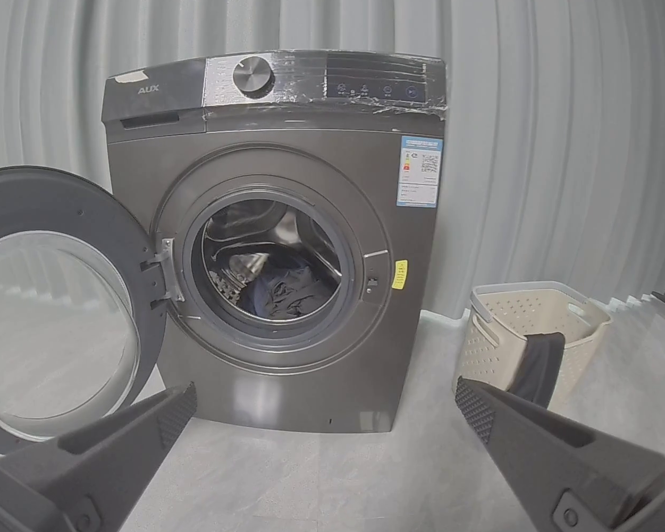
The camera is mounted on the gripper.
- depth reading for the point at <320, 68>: 346 mm.
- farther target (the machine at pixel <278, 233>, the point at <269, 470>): The machine at pixel <278, 233>.
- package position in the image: Not in the image.
